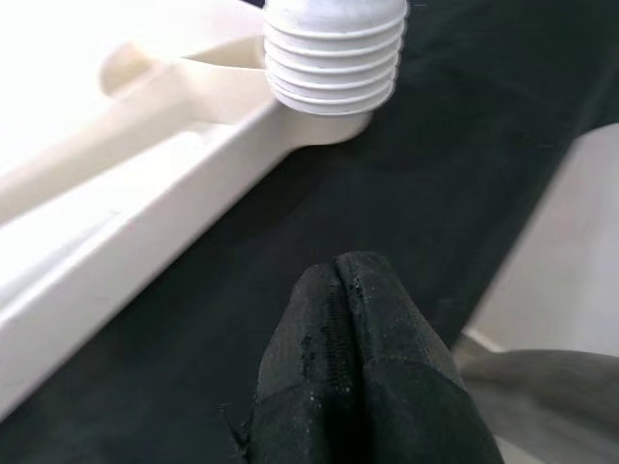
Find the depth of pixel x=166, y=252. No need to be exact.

19 centimetres

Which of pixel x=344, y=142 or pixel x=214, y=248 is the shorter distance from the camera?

pixel x=214, y=248

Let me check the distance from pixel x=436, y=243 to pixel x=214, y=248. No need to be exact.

12 centimetres

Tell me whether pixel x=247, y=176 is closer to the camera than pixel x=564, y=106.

yes

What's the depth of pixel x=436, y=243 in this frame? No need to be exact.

21 centimetres

